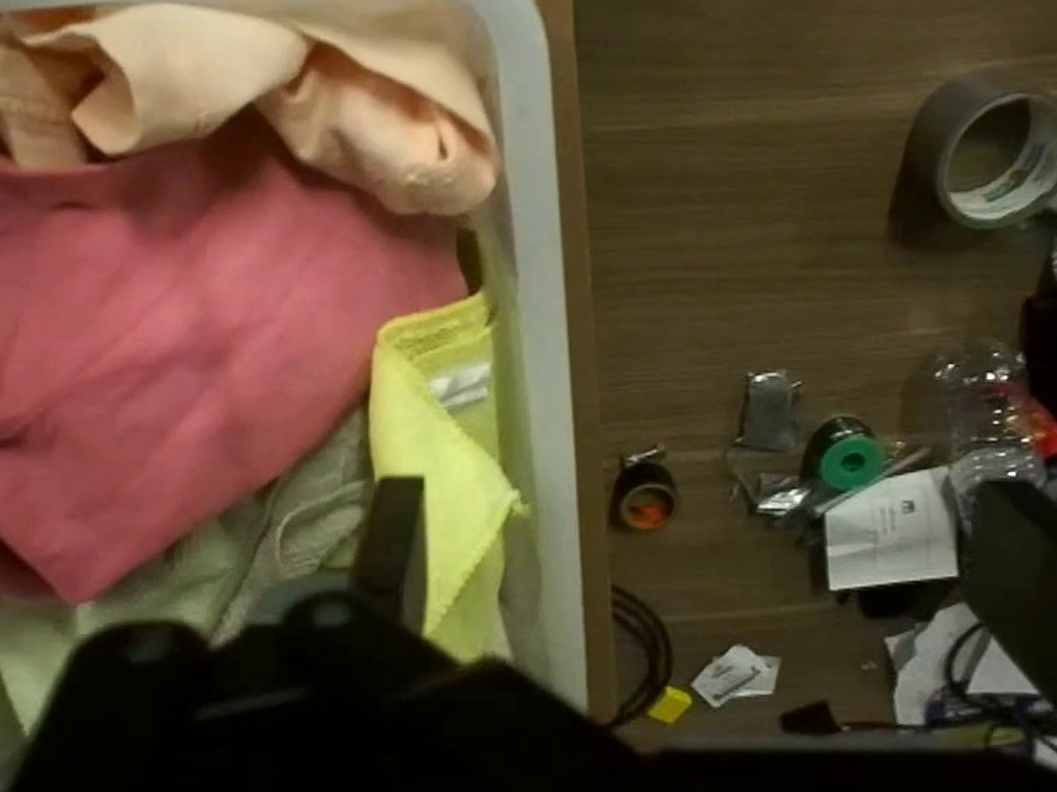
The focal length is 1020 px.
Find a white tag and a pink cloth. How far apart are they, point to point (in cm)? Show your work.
White tag: pixel (736, 668), depth ≈ 90.4 cm
Pink cloth: pixel (126, 366), depth ≈ 29.1 cm
Gap across the image ≈ 40.8 cm
Depth gap = 90.4 - 29.1 = 61.3 cm
Distance = sqrt(gap across the image^2 + depth gap^2) = sqrt(40.8^2 + 61.3^2) = 73.6 cm
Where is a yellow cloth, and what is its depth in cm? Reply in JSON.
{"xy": [434, 442], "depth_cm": 31.5}
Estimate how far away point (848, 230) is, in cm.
69.1
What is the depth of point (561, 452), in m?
0.331
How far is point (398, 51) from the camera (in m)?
0.276
